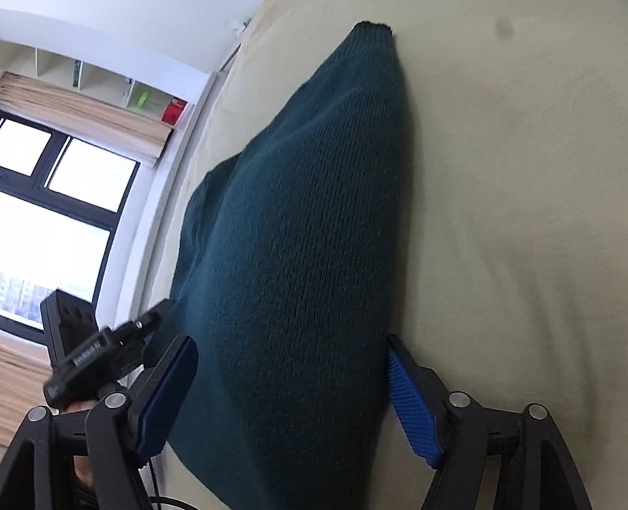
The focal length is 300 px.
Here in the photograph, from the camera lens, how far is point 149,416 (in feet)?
0.209

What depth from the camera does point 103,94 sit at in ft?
6.119

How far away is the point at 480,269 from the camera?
0.313 feet

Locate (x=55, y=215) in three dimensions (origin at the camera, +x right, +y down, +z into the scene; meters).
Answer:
(-2.196, -0.375, 1.817)

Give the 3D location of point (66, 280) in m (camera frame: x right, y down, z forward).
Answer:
(-2.064, 0.193, 1.851)

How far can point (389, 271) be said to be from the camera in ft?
0.376

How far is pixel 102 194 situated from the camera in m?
2.108

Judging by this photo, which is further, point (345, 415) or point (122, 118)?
point (122, 118)

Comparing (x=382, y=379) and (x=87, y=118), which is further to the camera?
(x=87, y=118)

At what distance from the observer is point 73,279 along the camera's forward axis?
6.222 feet

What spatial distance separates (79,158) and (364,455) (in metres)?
2.974

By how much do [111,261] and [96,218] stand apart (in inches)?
16.90

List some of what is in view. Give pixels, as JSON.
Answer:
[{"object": "dark green knitted garment", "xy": [294, 261]}]

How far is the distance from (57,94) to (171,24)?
1.351 meters

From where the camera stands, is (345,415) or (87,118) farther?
(87,118)

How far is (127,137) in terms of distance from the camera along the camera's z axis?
204.7cm

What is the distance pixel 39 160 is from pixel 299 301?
299.6 centimetres

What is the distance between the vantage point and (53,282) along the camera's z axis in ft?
5.795
